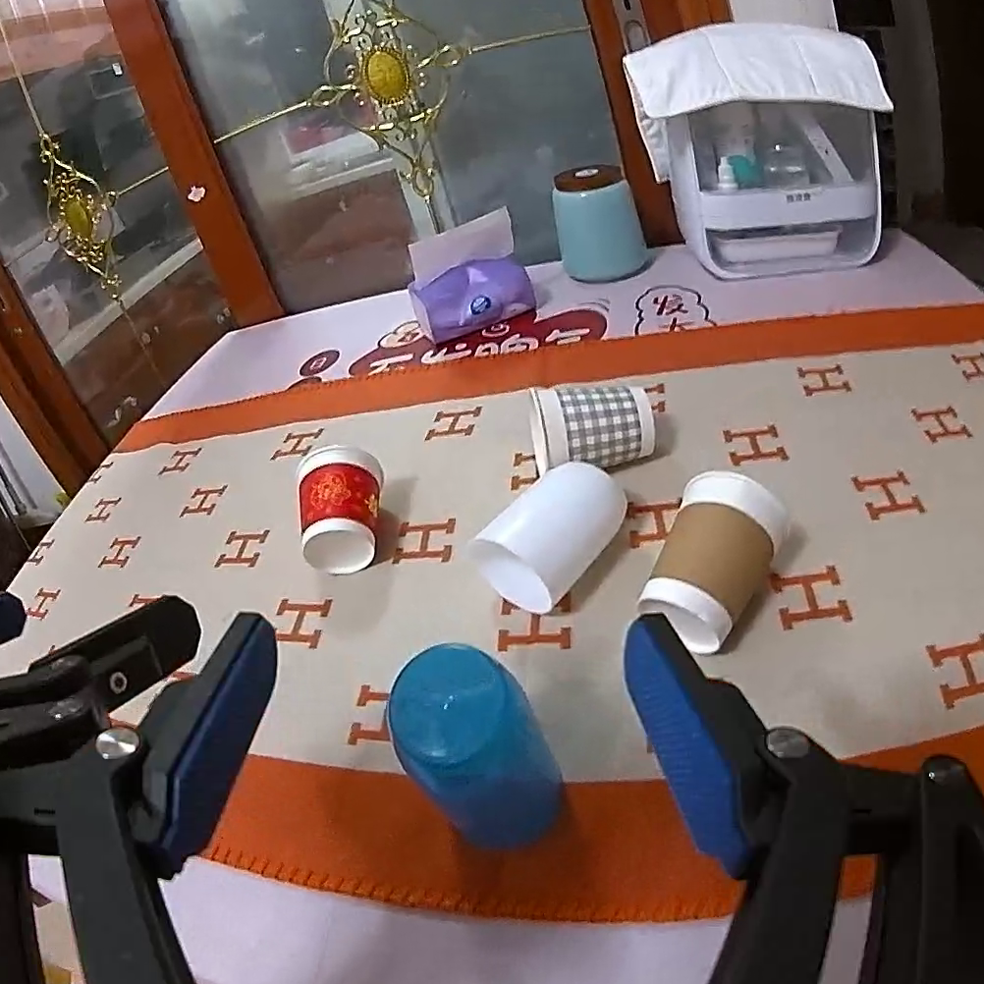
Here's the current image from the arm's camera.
**What depth would a depth sensor at the camera report for the brown paper cup near <729, 532>? Answer in a sentence.**
The brown paper cup near <729, 532> has a depth from the camera of 299 mm.

**Who is nearer to the camera, the white cup near <537, 546> or the red paper cup near <341, 479>? Answer in a sentence.**
Of the white cup near <537, 546> and the red paper cup near <341, 479>, the camera is closer to the white cup.

**Estimate the actual length of the red paper cup near <341, 479>. Answer in a sentence.**
The estimated length of the red paper cup near <341, 479> is 98 mm.

**Any idea how wide the red paper cup near <341, 479> is? Answer in a sentence.**
The physical width of the red paper cup near <341, 479> comes out to 59 mm.

**Determine whether the white cup near <537, 546> is wider than 100 mm. True or false?**
False

